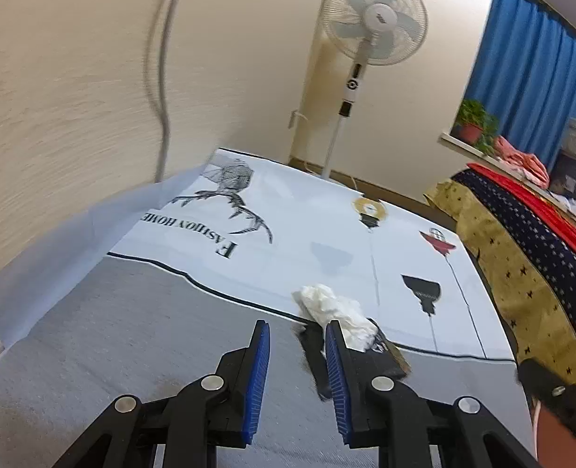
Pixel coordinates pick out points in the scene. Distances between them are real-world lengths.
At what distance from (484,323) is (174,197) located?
44.1 cm

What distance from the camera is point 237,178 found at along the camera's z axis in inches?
18.47

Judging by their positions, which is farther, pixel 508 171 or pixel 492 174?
pixel 508 171

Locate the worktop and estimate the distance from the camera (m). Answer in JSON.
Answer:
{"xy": [110, 372], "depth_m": 0.154}

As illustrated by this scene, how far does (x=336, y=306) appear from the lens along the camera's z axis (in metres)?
0.226

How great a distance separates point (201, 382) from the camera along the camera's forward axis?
0.075 m

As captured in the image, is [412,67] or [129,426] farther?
[412,67]

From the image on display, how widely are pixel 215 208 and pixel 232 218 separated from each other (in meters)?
0.032

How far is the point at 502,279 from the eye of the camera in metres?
0.565

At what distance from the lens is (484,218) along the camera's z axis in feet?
2.353

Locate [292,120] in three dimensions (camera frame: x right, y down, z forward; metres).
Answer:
(0.018, -0.504, 1.216)

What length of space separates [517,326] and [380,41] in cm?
111.7

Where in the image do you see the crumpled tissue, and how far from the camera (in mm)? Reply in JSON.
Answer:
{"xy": [336, 309], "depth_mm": 222}

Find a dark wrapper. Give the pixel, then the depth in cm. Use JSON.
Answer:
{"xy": [317, 364], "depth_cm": 20.9}

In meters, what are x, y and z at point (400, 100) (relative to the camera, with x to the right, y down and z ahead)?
(0.560, -0.693, 1.287)

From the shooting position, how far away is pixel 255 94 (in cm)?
60.7

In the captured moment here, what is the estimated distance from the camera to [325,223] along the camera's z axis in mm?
414

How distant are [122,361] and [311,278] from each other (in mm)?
201

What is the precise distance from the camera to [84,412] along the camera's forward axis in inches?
4.82
